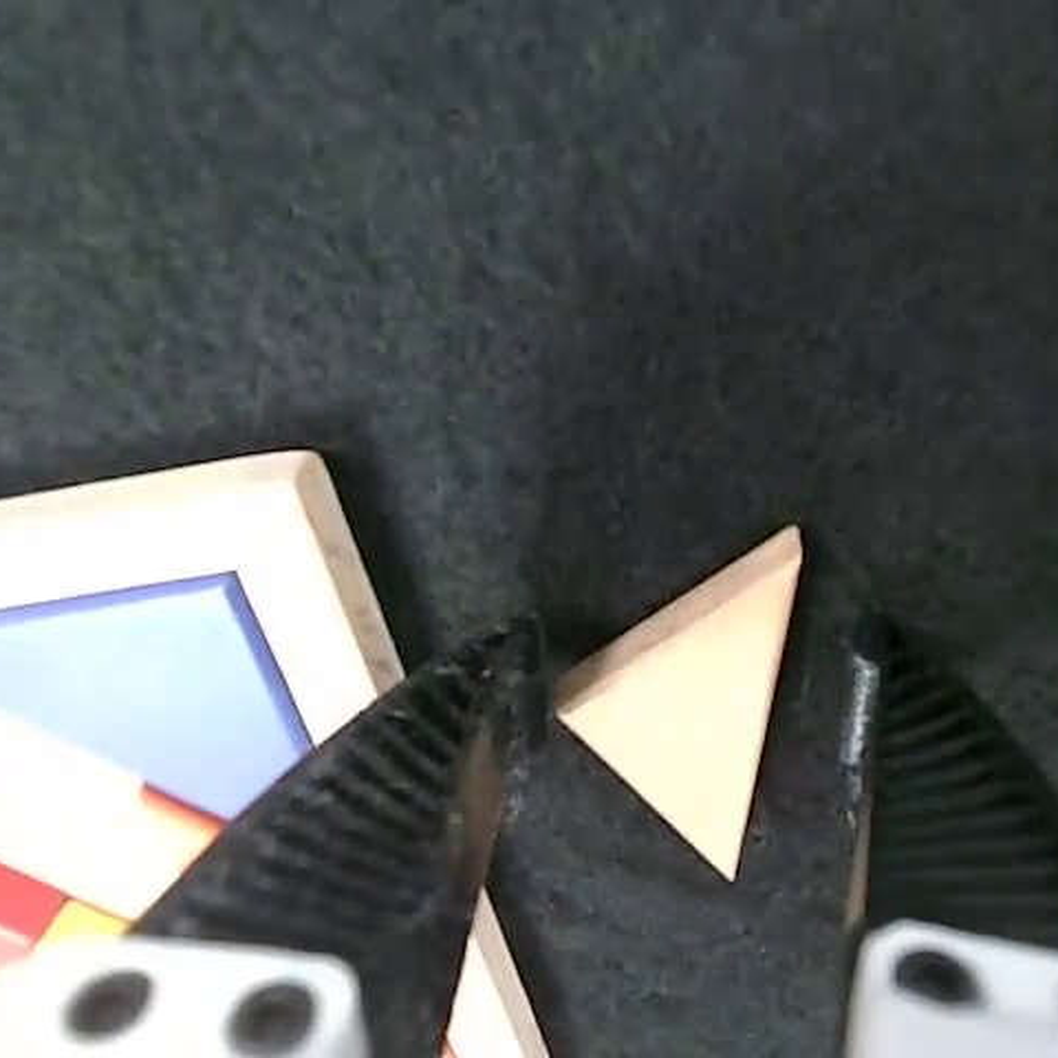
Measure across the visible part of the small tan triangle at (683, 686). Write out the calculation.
True size ≈ 2.4 cm
Endpoints: (578, 664), (770, 705)
Apparent size = √((770 − 578)² + (705 − 664)²) = 196 px
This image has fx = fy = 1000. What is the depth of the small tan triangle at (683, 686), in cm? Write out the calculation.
Distance from the camera = focal length × true size / apparent size = 1000 × 2.4 / 196 = 12.2 cm
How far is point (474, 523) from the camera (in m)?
0.115
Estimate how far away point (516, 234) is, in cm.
9.9
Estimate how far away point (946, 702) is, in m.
0.107
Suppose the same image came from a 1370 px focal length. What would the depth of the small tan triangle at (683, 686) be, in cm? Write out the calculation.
Distance from the camera = focal length × true size / apparent size = 1370 × 2.4 / 196 = 16.8 cm
